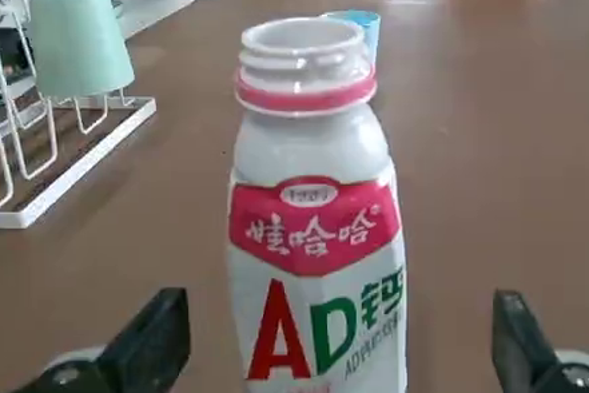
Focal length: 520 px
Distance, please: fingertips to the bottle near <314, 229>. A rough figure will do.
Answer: Approx. 0.03 m
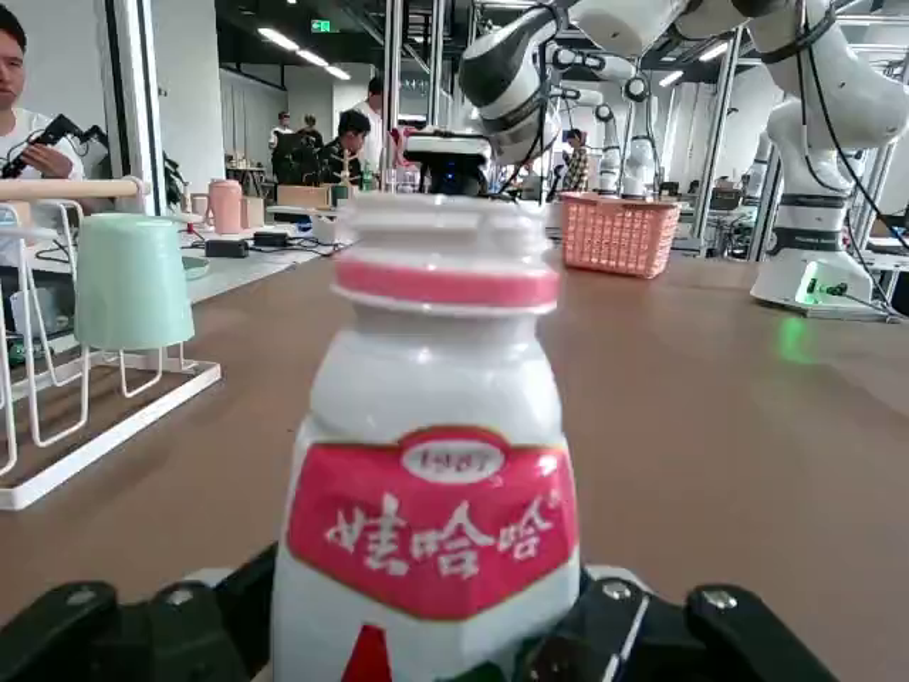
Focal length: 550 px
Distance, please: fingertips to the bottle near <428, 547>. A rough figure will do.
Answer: Approx. 0.08 m
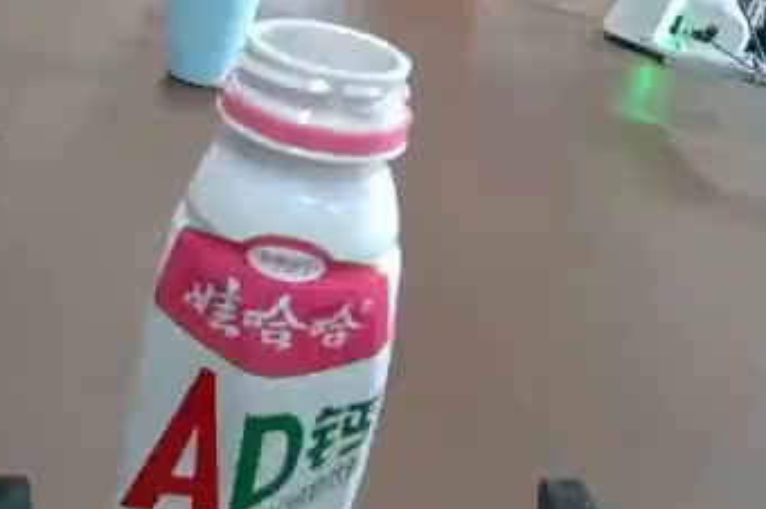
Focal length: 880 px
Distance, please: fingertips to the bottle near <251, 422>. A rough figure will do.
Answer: Approx. 0.03 m
